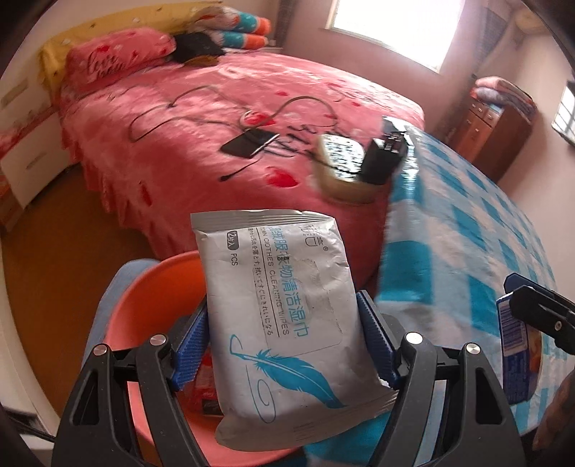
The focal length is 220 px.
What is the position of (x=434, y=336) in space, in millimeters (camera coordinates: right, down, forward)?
(94, 64, 110)

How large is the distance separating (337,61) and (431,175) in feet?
8.65

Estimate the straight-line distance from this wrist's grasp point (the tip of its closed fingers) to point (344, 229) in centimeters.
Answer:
18.0

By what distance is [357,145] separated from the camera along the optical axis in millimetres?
418

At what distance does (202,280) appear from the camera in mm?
212

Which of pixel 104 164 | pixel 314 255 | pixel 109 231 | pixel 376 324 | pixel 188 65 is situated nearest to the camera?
pixel 376 324

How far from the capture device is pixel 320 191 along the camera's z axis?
33.0 centimetres

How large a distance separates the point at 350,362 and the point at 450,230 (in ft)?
0.60

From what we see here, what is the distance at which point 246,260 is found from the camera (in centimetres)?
10.3

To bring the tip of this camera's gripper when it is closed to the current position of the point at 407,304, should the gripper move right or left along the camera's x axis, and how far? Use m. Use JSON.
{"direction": "right", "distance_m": 0.079}

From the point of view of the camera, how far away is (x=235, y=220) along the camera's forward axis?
117 mm

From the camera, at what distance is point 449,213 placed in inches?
8.08

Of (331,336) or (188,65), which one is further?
(188,65)

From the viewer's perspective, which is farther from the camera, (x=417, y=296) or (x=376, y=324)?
(x=417, y=296)

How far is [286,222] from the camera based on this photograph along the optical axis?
0.12 m

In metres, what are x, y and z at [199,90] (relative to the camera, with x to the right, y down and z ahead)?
(-0.298, -0.494, 0.582)

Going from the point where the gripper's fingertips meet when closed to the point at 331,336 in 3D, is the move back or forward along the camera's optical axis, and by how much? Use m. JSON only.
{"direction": "back", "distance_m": 0.042}

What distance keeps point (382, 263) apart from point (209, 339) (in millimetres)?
134

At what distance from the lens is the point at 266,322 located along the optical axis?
0.09 metres

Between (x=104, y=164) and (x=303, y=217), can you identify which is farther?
(x=104, y=164)

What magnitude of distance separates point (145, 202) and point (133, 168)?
83mm

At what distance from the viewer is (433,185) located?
0.23m

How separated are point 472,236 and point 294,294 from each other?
0.768 ft

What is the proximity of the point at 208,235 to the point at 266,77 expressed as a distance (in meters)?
0.94

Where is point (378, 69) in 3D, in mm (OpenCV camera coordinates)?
(1004, -1885, 1800)

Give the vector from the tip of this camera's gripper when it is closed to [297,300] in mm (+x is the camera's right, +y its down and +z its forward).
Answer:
(4, -7, -34)

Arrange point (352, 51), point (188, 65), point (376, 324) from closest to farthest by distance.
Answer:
1. point (376, 324)
2. point (188, 65)
3. point (352, 51)
